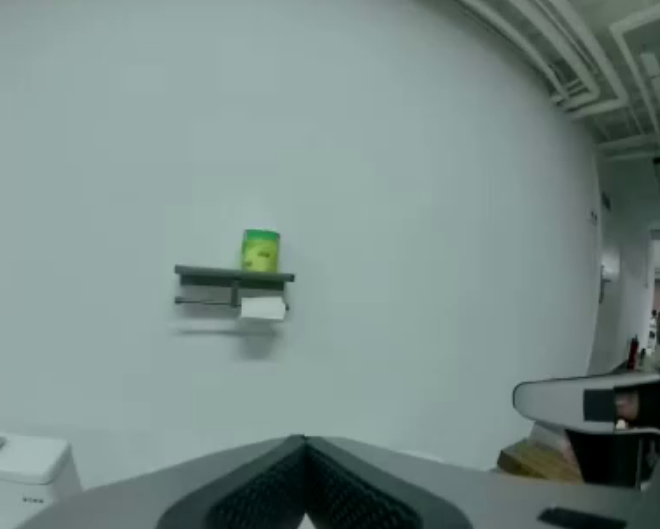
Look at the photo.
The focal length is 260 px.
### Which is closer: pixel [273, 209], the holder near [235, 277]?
Closer: the holder near [235, 277]

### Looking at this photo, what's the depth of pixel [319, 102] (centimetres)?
I'd say 81.1 cm.

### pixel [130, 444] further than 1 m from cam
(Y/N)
N

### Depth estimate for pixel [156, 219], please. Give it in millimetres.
The camera is 625 mm from pixel [156, 219].

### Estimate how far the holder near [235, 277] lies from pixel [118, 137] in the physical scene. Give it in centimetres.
Close to 53.2 cm.

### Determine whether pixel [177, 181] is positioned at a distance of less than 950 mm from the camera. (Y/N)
Y

